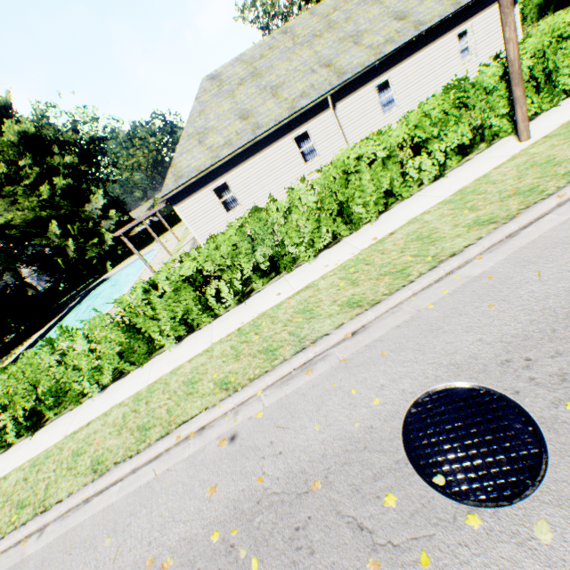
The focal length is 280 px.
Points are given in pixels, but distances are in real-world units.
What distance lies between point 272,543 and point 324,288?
4.11 m

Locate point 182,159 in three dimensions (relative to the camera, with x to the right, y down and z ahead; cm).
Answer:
(-541, -658, 1498)

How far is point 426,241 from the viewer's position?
540cm

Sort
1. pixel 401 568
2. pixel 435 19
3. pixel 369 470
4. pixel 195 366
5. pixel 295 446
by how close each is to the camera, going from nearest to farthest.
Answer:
pixel 401 568 < pixel 369 470 < pixel 295 446 < pixel 195 366 < pixel 435 19

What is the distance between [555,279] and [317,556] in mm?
4052

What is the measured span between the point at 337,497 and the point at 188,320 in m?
5.36

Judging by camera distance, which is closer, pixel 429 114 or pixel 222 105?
pixel 429 114

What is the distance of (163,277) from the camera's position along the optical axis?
6.83 m

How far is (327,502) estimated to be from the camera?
111 inches

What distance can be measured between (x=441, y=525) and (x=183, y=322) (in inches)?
275

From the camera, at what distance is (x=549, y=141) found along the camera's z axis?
20.0 ft

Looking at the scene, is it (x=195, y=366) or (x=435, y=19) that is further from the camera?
(x=435, y=19)

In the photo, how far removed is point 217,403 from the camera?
15.5 feet

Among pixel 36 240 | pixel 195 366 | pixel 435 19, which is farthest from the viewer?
pixel 36 240

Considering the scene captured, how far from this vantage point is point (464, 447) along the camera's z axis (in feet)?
8.56

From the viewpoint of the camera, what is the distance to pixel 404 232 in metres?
6.11

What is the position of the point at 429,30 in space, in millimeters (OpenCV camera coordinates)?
(7149, -12560, 14078)

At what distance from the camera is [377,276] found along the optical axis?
5.30 meters

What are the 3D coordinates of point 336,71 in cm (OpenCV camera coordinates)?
(263, -1094, 1462)

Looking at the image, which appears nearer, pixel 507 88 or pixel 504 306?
pixel 504 306

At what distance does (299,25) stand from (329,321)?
20.0 metres

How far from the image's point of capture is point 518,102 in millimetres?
6277

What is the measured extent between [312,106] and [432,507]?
16.0 metres
